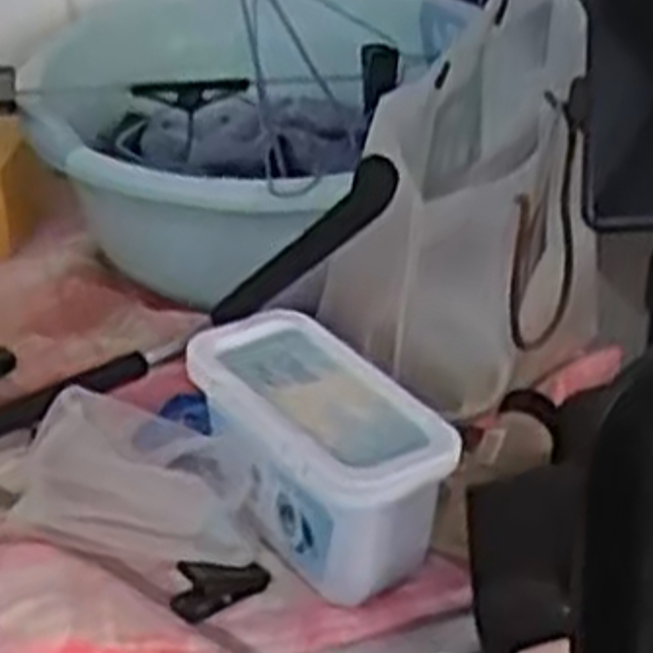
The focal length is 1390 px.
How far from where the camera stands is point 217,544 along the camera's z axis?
2.516ft

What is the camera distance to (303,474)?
71.0cm

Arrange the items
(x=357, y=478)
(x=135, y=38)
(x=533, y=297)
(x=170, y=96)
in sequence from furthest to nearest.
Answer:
(x=135, y=38)
(x=170, y=96)
(x=533, y=297)
(x=357, y=478)

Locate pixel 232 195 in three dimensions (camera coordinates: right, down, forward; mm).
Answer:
(-58, -81, 862)

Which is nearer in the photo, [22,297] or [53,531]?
[53,531]

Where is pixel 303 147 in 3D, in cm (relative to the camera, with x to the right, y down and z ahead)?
(-1.9, -14.5, 111.9)

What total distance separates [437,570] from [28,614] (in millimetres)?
227

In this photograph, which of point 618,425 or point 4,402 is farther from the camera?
point 4,402

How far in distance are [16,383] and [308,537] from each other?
0.28 m

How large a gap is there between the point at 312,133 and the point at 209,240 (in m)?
0.29

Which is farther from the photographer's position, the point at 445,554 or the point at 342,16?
the point at 342,16

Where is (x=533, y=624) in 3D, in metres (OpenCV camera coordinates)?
(0.107, 0.155, 0.734)

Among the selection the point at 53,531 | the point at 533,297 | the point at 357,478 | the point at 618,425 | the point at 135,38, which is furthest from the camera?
the point at 135,38

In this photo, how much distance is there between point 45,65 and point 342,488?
59.6 centimetres

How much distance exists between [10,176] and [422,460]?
472mm

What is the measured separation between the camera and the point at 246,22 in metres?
1.12

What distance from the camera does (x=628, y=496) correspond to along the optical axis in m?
0.57

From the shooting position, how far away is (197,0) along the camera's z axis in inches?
43.59

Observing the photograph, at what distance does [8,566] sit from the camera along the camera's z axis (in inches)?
30.61

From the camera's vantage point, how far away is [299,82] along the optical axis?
1136 millimetres

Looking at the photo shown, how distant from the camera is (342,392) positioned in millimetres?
753

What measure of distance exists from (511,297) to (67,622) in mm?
310

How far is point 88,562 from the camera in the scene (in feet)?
2.57
